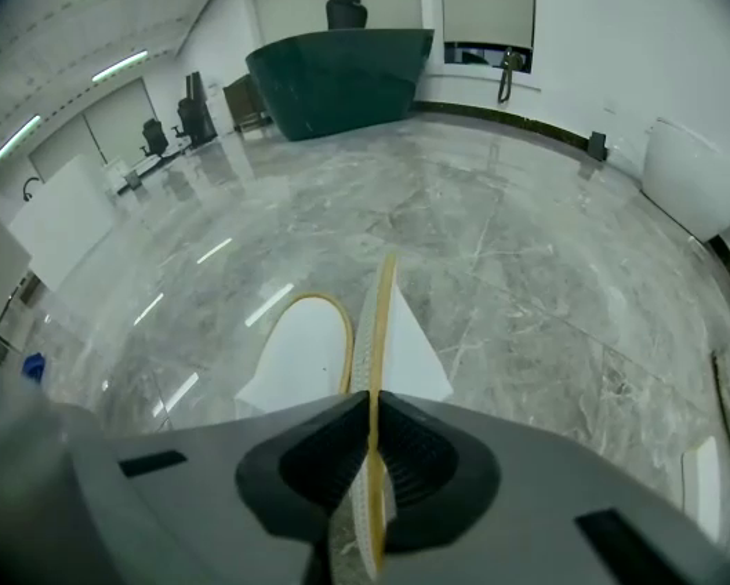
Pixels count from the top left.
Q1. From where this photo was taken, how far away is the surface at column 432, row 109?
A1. approximately 1.375 m

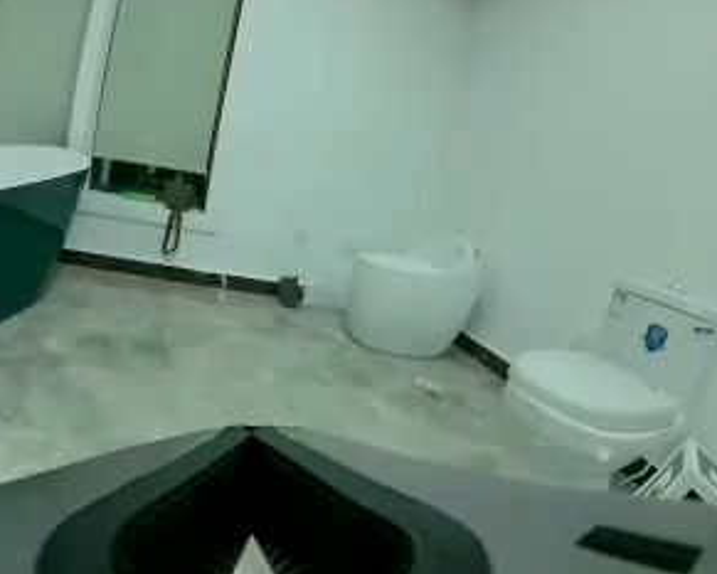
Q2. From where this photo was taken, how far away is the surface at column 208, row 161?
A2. approximately 1.981 m

